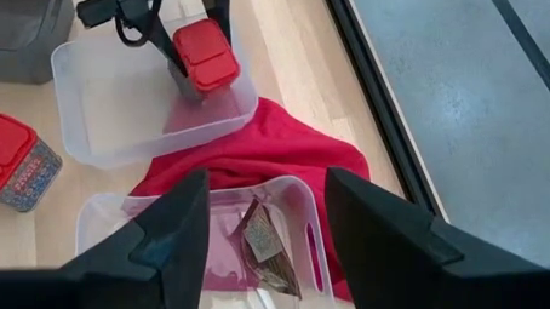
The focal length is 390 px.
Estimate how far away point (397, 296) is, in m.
0.07
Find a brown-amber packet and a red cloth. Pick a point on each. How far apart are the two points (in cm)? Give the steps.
Brown-amber packet: at (267, 258), depth ~ 32.6 cm
Red cloth: at (276, 147), depth ~ 38.4 cm
Offset in the image plane ~ 9.0 cm
Depth offset = 38.4 - 32.6 = 5.8 cm
Distance = sqrt(offset in the image plane**2 + depth offset**2) = sqrt(9.0**2 + 5.8**2) = 10.7 cm
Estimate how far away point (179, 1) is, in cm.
51.4
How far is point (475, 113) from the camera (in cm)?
147.3
